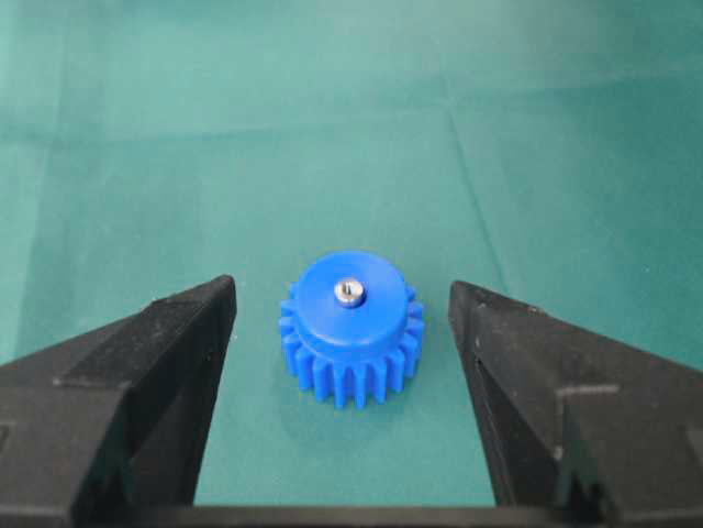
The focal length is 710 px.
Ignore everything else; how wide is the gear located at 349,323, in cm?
6.3
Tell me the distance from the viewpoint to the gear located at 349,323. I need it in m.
0.297
